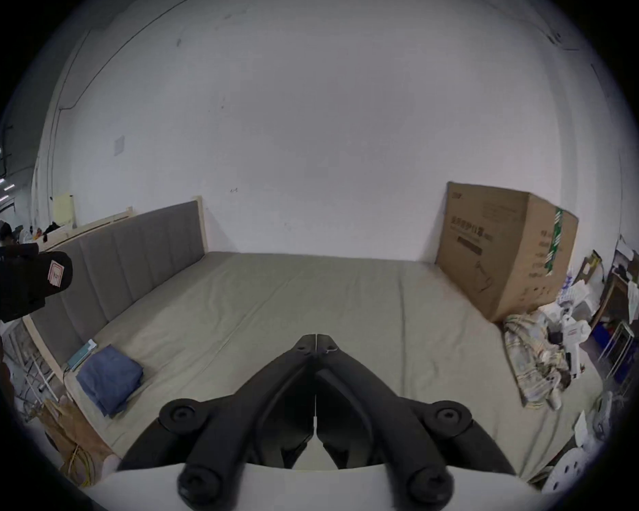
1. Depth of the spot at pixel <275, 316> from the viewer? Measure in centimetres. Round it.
roughly 61 centimetres
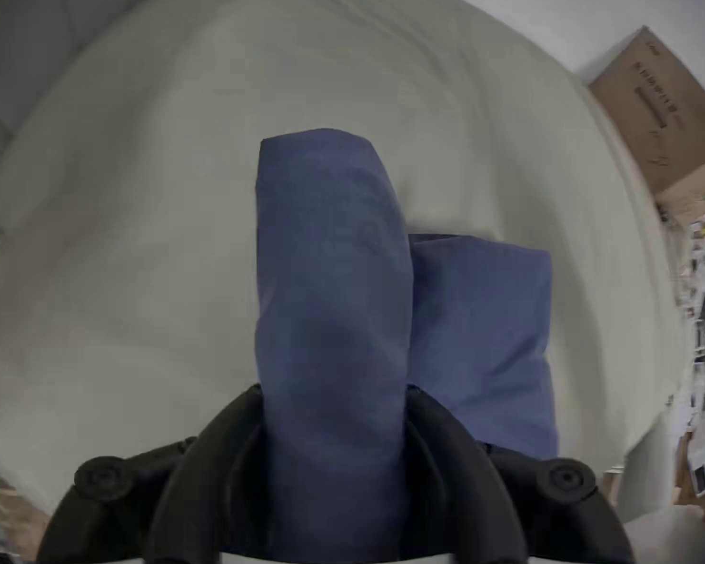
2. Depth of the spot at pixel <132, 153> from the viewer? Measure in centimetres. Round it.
roughly 13 centimetres
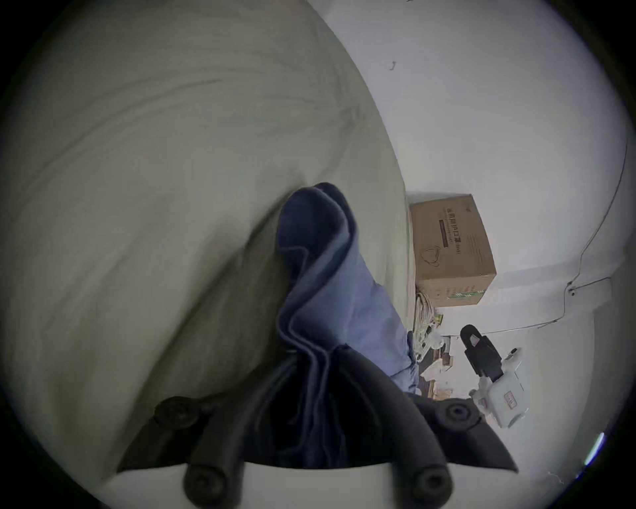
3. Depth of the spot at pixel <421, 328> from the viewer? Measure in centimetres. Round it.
roughly 85 centimetres
